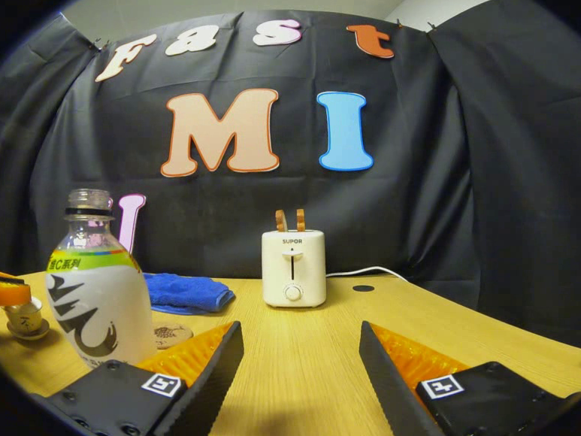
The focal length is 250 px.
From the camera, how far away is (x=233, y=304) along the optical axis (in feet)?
1.62

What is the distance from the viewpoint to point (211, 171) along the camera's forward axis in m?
0.72

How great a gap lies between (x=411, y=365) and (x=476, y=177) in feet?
3.30

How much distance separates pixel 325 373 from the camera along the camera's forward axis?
237mm

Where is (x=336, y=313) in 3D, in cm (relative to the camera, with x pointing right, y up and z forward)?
(9.0, -21.8, 44.0)

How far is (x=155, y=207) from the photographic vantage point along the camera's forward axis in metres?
0.73

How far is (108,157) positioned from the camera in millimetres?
714

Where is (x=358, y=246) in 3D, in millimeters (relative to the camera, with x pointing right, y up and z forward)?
(225, -108, 764)

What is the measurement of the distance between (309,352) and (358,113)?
31.83 inches

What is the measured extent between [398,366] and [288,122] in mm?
781

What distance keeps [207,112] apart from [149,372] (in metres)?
0.81

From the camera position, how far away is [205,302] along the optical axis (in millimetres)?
419

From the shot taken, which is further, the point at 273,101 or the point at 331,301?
the point at 273,101

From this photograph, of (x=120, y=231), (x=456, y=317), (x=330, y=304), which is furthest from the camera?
(x=120, y=231)

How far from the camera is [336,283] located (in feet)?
2.20

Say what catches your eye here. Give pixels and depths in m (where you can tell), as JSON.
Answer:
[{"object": "teacup", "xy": [25, 318]}, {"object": "water bottle", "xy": [97, 287]}, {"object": "counter", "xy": [299, 381], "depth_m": 0.221}, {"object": "toaster", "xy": [294, 267], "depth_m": 0.479}]

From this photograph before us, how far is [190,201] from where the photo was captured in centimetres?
73.9
